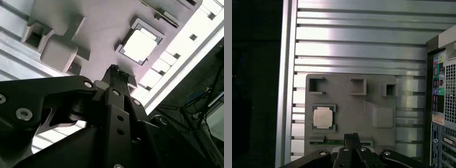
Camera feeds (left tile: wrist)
**point [95, 135] vs the cpu at [139, 46], which is further away**
The cpu at [139, 46]

**Distance of point [206, 8] from camera < 150 mm? Write 1 for yes and 0 for no.**
0

**Distance between point [85, 135] and the cpu at [139, 46] please
I need it in mm.**
249 mm

